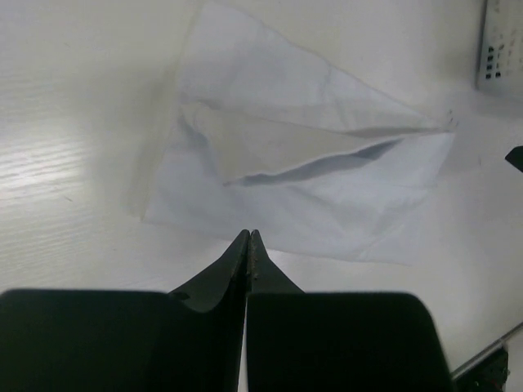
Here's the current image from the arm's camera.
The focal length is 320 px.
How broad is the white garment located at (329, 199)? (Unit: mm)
189mm

